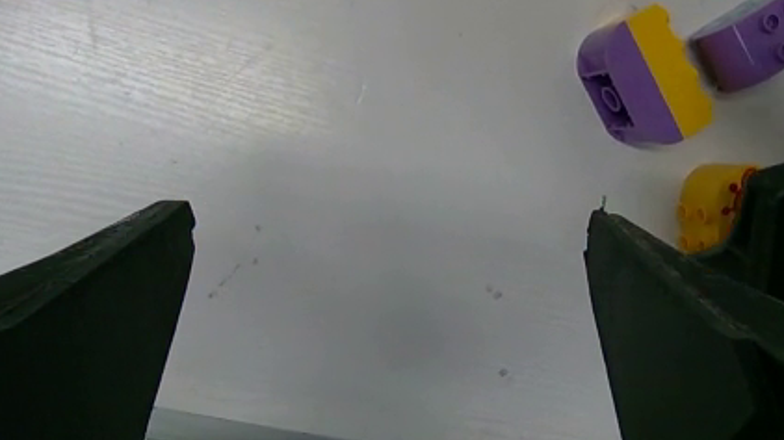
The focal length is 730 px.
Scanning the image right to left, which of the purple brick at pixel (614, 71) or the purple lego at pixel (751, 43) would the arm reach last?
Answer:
the purple brick
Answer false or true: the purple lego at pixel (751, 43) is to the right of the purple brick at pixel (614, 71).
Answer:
true
